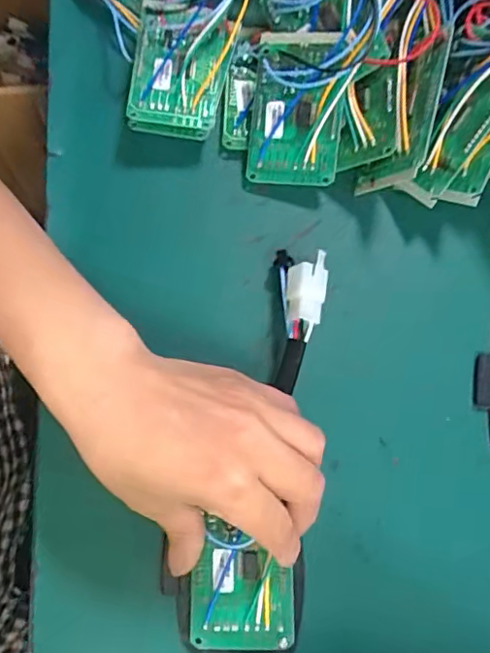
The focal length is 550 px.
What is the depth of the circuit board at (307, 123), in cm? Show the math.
Edges: (306, 67), (292, 187)
Actual size ≈ 6.7 cm
Size in pixels = √((306 - 292)² + (187 - 67)²) = 121 px
Distance = focal length × actual size / size in pixels = 550 × 6.7 / 121 = 30.5 cm
